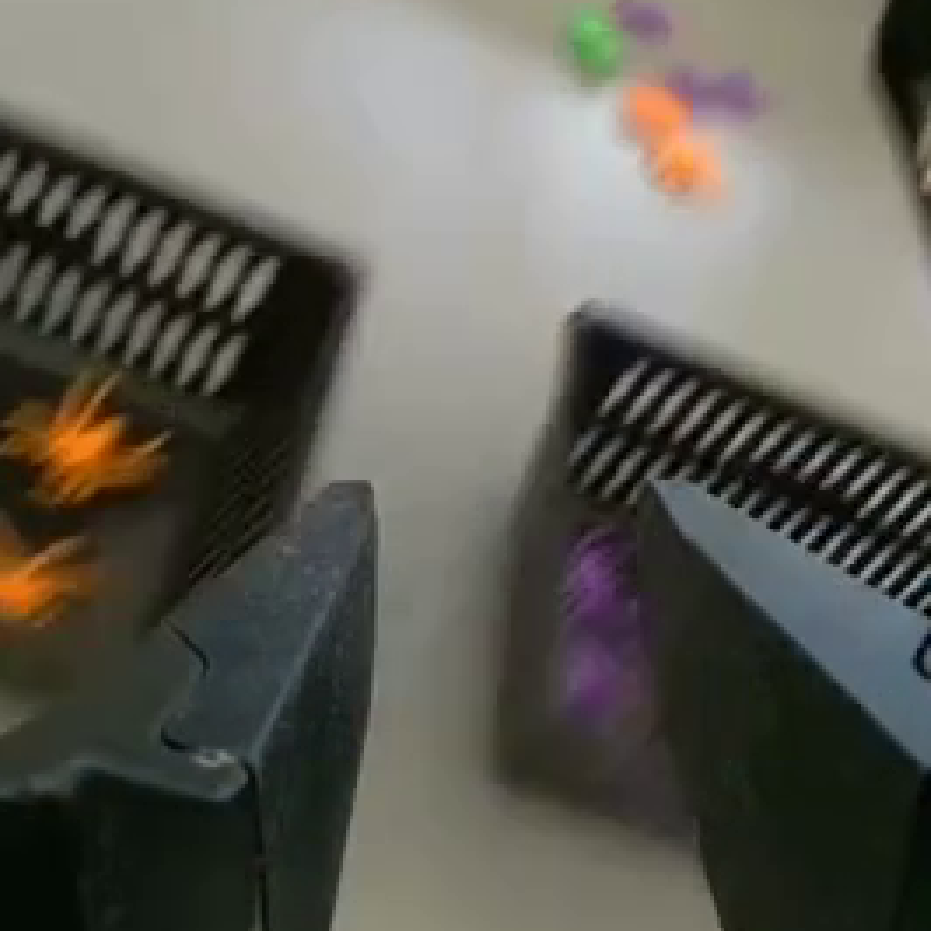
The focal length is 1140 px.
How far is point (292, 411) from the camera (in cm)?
23.9
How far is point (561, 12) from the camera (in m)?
0.504
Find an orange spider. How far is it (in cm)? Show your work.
Position in the image: (64, 435)
Edges: (37, 488), (116, 414)
Span in pixels = √((116 − 37)² + (488 − 414)²) = 108 px
Actual span ≈ 2.6 cm
Depth = focal length × actual span / span in pixels = 1140 × 2.6 / 108 = 27.4 cm
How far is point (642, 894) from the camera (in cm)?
24.8
